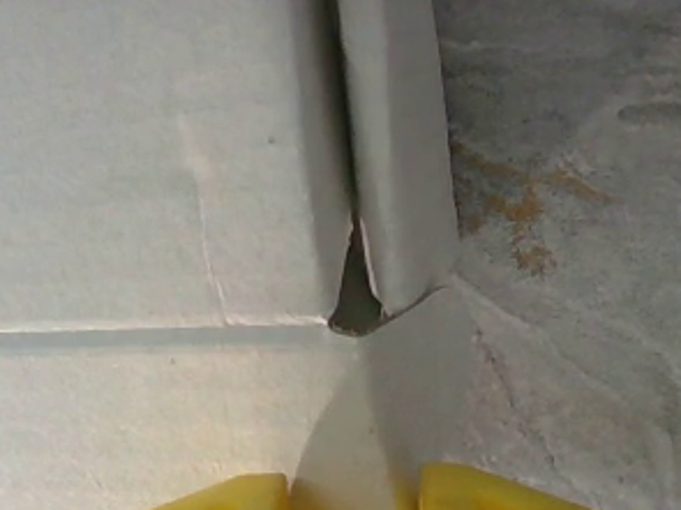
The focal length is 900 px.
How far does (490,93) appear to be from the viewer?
11.7 cm

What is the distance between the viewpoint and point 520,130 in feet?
0.381

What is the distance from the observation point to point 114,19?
0.090 metres

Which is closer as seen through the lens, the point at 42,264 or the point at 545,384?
the point at 42,264

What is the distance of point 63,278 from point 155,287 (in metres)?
0.012

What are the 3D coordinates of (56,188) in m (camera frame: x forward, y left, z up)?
(0.097, 0.031, 0.007)

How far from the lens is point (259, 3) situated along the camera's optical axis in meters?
0.083

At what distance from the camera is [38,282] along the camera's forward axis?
0.330ft

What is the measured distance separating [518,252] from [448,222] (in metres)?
0.013

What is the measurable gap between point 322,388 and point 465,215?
41 mm

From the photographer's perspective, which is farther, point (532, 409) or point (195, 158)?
point (532, 409)

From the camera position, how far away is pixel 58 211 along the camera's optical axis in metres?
0.098

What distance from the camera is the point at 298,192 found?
0.086 m

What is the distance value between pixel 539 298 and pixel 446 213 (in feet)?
0.063

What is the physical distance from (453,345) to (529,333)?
12 mm

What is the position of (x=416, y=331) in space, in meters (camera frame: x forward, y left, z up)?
(0.101, -0.008, -0.008)

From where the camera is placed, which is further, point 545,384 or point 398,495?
point 545,384

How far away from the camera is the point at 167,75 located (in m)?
0.088

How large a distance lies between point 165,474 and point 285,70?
0.151 ft

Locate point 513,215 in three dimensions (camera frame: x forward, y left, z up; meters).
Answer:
(0.119, -0.023, 0.005)

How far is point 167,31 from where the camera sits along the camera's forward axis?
0.287 feet
